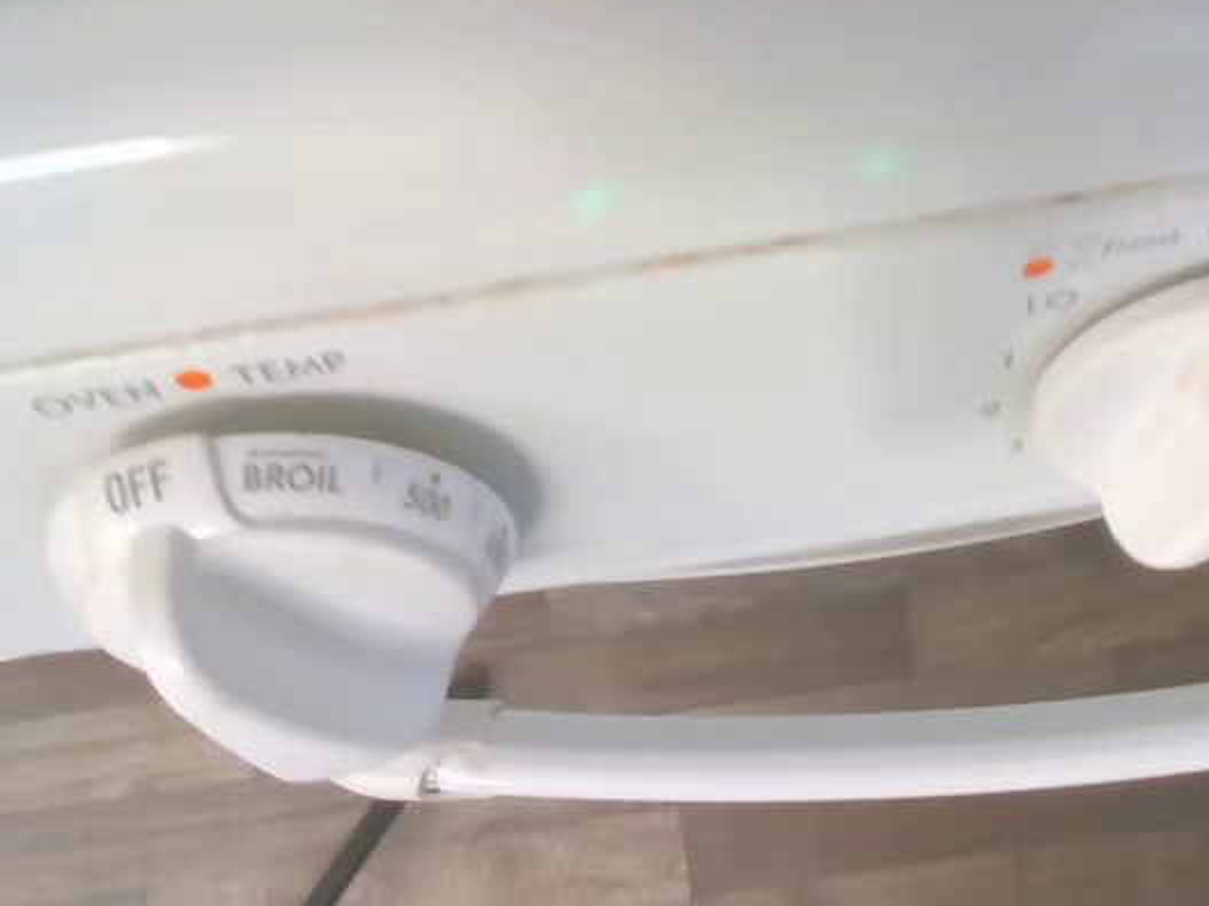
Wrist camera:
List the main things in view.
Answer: white stove, knobs, oven door handle, wood-look floor
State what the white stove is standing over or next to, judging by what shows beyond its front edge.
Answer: The white stove is next to a wood-look floor.
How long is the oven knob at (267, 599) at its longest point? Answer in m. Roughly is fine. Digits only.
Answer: 0.05
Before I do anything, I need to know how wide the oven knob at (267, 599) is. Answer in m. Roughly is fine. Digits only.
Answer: 0.04
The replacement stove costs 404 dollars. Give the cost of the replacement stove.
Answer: 404 dollars
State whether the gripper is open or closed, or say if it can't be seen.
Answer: no gripper visible
